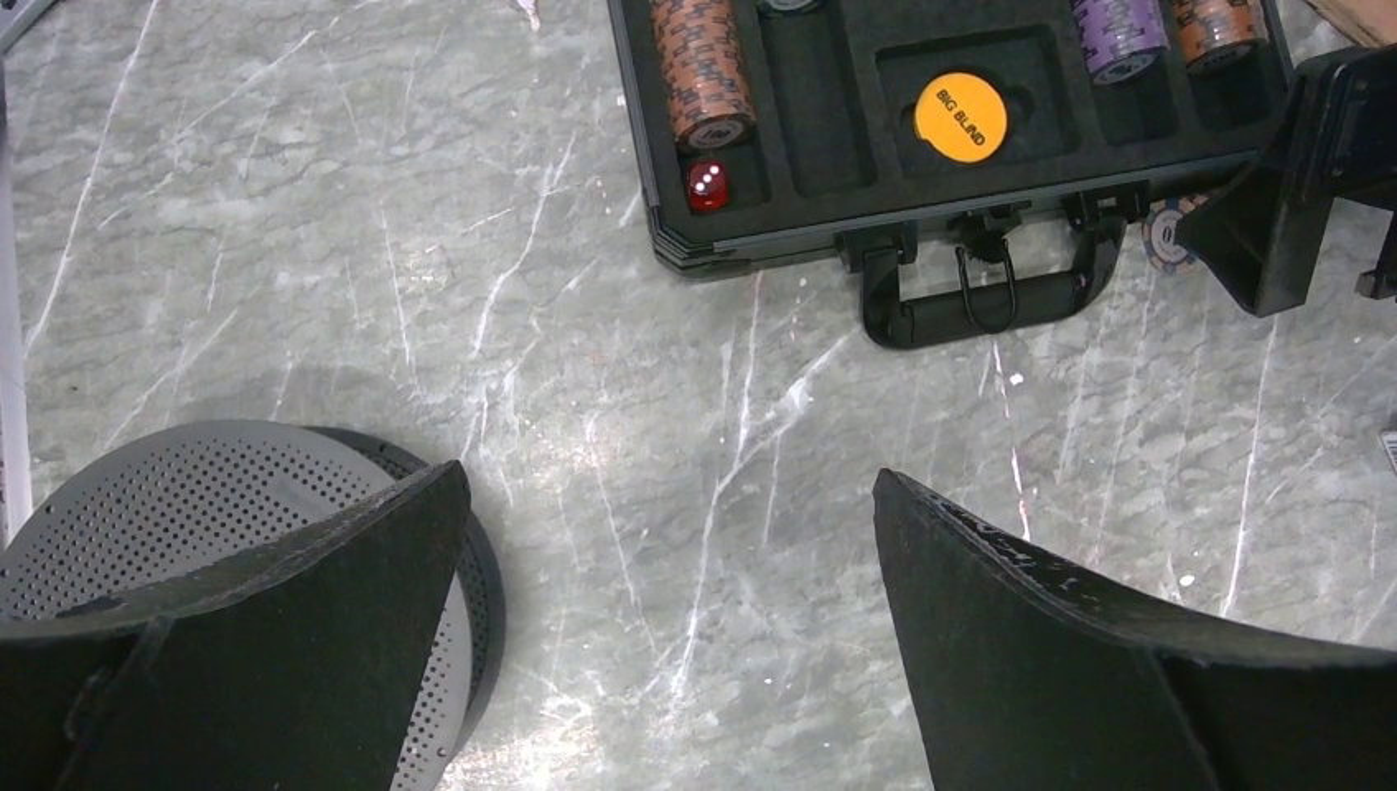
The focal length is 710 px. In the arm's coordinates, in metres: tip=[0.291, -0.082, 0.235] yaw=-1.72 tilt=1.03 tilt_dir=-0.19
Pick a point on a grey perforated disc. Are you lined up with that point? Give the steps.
Grey perforated disc: at (196, 493)
Spot straight below the gripper: (652, 493)
Error right in the picture ≈ -0.189 m
Error up in the picture ≈ -0.004 m
Picture right, in the arm's axes = (cos(yaw), sin(yaw)) = (cos(-1.72), sin(-1.72)) = (-0.149, -0.989)
Picture up, in the arm's axes = (-sin(yaw), cos(yaw)) = (0.989, -0.149)
Move = error right × picture right + error up × picture up = -0.189 × (-0.149, -0.989) + (-0.004) × (0.989, -0.149) = (0.024, 0.188) m
New position = tip + move = (0.291, -0.082) + (0.024, 0.188) = (0.315, 0.106) m
Distance to move = √(0.024² + 0.188²) = 0.190 m
Lined up (within 0.02 m)? 0.190 ≥ 0.02, so no
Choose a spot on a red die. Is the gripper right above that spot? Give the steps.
Red die: at (705, 173)
Spot straight below the gripper: (652, 493)
Error right in the picture ≈ 0.022 m
Error up in the picture ≈ 0.150 m
Picture right, in the arm's axes = (cos(yaw), sin(yaw)) = (cos(-1.72), sin(-1.72)) = (-0.149, -0.989)
Picture up, in the arm's axes = (-sin(yaw), cos(yaw)) = (0.989, -0.149)
Move = error right × picture right + error up × picture up = 0.022 × (-0.149, -0.989) + 0.150 × (0.989, -0.149) = (0.145, -0.044) m
New position = tip + move = (0.291, -0.082) + (0.145, -0.044) = (0.436, -0.126) m
Distance to move = √(0.145² + (-0.044)²) = 0.152 m
Lined up (within 0.02 m)? 0.152 ≥ 0.02, so no
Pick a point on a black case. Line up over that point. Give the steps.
Black case: at (845, 190)
Spot straight below the gripper: (652, 493)
Error right in the picture ≈ 0.088 m
Error up in the picture ≈ 0.143 m
Picture right, in the arm's axes = (cos(yaw), sin(yaw)) = (cos(-1.72), sin(-1.72)) = (-0.149, -0.989)
Picture up, in the arm's axes = (-sin(yaw), cos(yaw)) = (0.989, -0.149)
Move = error right × picture right + error up × picture up = 0.088 × (-0.149, -0.989) + 0.143 × (0.989, -0.149) = (0.128, -0.108) m
New position = tip + move = (0.291, -0.082) + (0.128, -0.108) = (0.419, -0.190) m
Distance to move = √(0.128² + (-0.108)²) = 0.167 m
Lined up to begin with (within 0.02 m)? 0.167 ≥ 0.02, so no
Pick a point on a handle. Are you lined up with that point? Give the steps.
Handle: at (933, 320)
Spot straight below the gripper: (652, 493)
Error right in the picture ≈ 0.141 m
Error up in the picture ≈ 0.089 m
Picture right, in the arm's axes = (cos(yaw), sin(yaw)) = (cos(-1.72), sin(-1.72)) = (-0.149, -0.989)
Picture up, in the arm's axes = (-sin(yaw), cos(yaw)) = (0.989, -0.149)
Move = error right × picture right + error up × picture up = 0.141 × (-0.149, -0.989) + 0.089 × (0.989, -0.149) = (0.067, -0.153) m
New position = tip + move = (0.291, -0.082) + (0.067, -0.153) = (0.358, -0.235) m
Distance to move = √(0.067² + (-0.153)²) = 0.167 m
Lined up (within 0.02 m)? 0.167 ≥ 0.02, so no
